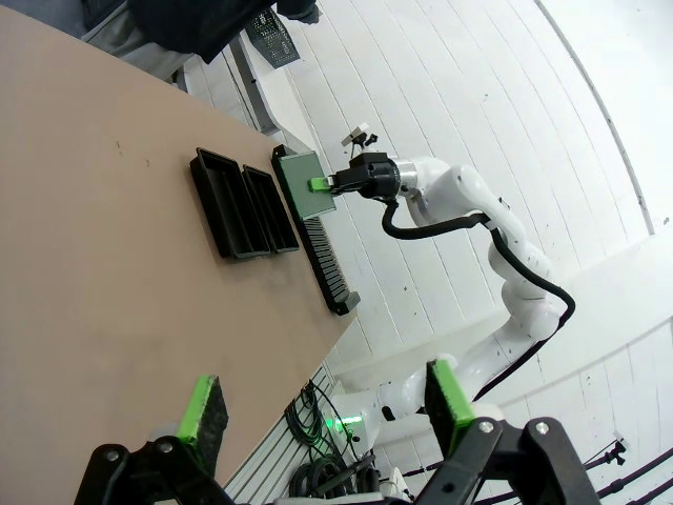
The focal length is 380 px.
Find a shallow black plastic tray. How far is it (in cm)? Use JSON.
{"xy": [265, 195], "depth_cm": 80.7}
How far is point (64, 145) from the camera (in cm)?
32.2
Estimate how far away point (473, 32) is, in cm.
194.3
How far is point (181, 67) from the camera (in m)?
2.365
